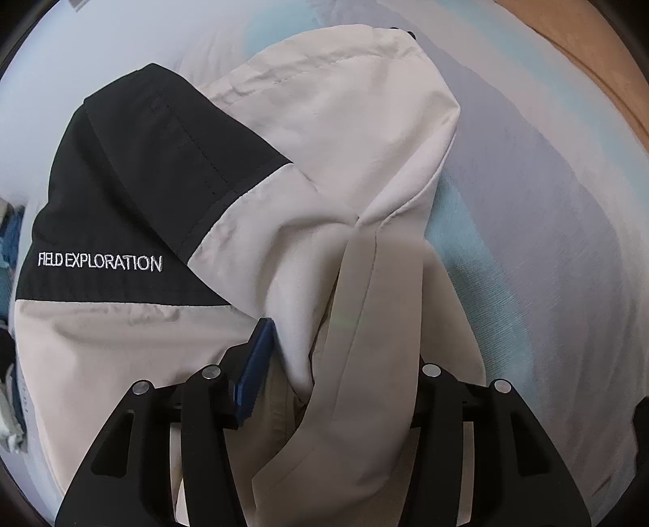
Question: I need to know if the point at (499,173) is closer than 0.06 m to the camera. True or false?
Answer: false

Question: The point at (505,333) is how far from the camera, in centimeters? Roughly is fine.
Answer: 12 cm

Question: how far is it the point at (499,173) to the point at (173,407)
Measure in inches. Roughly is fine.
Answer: 9 in

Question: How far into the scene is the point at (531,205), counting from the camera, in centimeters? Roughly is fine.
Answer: 13 cm

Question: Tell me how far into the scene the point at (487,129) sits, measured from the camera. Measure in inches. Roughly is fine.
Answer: 6 in

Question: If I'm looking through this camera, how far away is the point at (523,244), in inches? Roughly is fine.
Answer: 5 in

